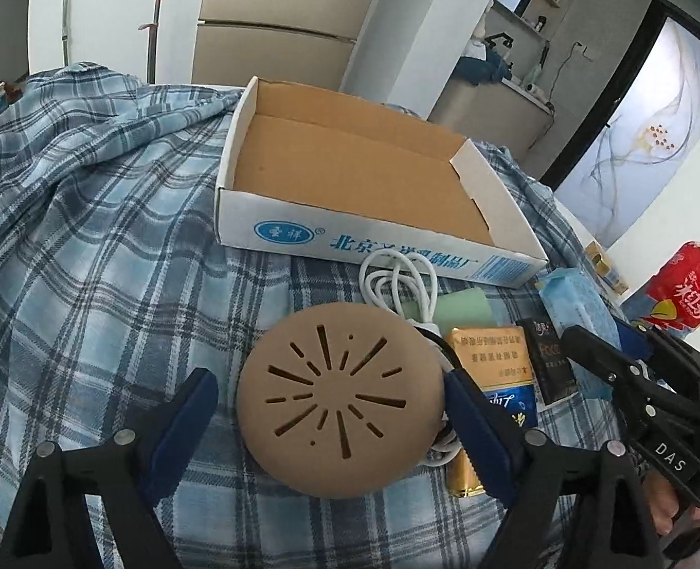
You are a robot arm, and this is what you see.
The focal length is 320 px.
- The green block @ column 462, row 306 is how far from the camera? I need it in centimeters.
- 18.8 centimeters
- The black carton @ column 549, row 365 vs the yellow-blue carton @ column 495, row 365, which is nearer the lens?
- the yellow-blue carton
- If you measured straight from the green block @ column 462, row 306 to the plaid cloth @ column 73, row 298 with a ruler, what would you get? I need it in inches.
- 8.7 inches
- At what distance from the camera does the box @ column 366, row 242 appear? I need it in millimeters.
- 166 millimeters
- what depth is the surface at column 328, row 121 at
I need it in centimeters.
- 27.7 centimeters
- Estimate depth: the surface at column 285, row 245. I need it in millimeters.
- 165 millimeters
